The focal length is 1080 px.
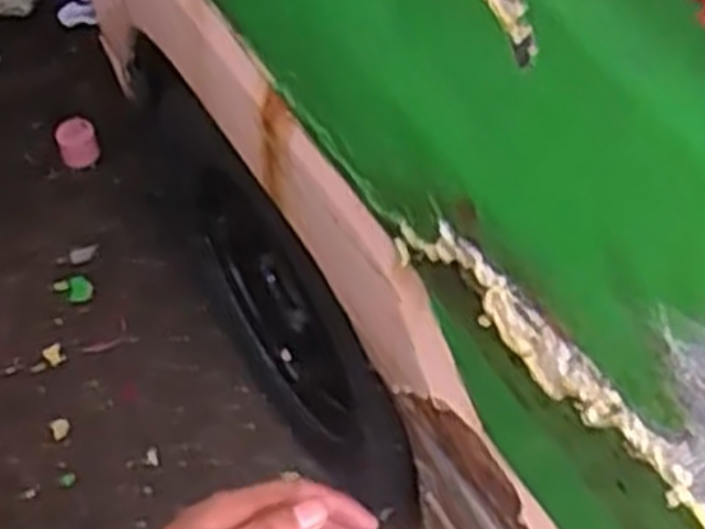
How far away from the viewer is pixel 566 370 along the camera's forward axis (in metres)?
0.604

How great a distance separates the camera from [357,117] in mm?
703

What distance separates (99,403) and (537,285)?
0.988 m

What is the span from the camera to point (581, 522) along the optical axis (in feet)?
4.402

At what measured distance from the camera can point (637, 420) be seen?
1.855ft

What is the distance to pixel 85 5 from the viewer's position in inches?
45.61

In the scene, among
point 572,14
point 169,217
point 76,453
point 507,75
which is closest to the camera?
point 572,14

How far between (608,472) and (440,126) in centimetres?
21.6

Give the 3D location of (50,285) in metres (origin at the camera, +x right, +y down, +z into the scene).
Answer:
(-0.433, 0.031, 1.523)

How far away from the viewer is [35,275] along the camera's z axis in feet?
5.032

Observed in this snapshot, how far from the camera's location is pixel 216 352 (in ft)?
4.862

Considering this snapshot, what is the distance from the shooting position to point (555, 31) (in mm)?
476

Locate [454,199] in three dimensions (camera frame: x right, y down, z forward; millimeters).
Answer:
(58, -38, 625)

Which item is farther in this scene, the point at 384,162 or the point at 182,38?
the point at 182,38

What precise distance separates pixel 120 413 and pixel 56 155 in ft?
1.465

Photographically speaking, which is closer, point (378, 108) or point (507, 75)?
point (507, 75)

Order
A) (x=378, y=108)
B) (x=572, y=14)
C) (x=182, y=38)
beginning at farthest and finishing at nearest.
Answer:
(x=182, y=38)
(x=378, y=108)
(x=572, y=14)

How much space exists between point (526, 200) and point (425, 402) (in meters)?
0.311

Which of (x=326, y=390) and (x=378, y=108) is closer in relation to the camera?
(x=378, y=108)

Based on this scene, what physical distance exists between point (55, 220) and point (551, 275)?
3.799ft

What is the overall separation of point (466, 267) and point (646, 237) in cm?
16.9

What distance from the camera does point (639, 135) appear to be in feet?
1.528

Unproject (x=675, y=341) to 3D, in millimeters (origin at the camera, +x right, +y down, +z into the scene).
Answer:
(147, 35, 502)
